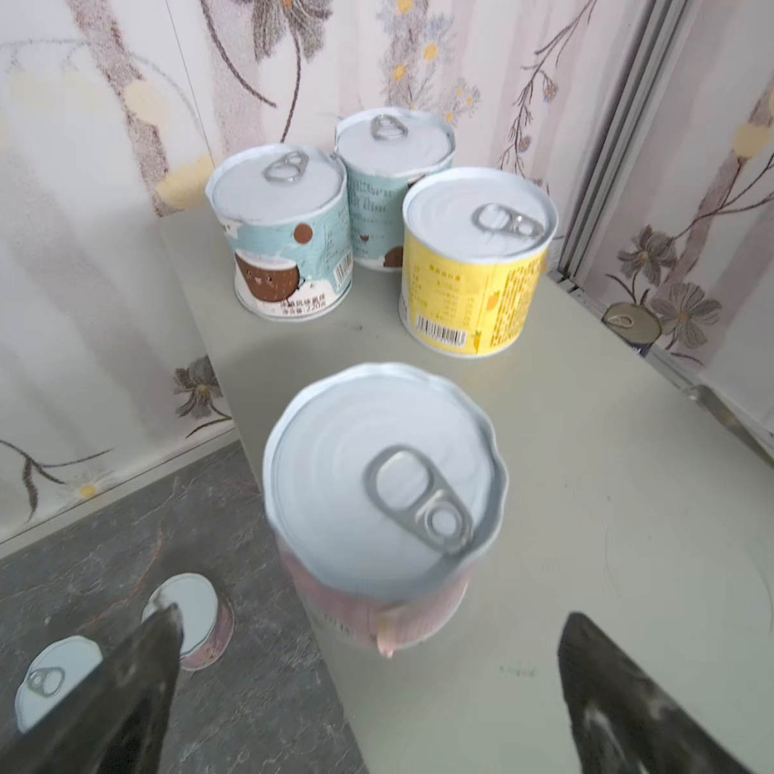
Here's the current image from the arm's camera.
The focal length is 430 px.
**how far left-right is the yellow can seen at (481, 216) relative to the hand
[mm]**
I'd say 58 millimeters right.

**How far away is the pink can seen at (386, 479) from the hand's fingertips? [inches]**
1.7 inches from the fingertips.

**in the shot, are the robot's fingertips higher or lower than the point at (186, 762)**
The robot's fingertips are higher in the shot.

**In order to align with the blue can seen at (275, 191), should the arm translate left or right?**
Pretty sure it's left.

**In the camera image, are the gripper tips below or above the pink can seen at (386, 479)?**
The gripper tips appear below the pink can seen at (386, 479) in the camera image.

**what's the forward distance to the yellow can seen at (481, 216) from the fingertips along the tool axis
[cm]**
Still 16.4 centimeters.

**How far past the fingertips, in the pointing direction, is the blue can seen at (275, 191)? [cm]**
18.2 centimeters along the approach axis.

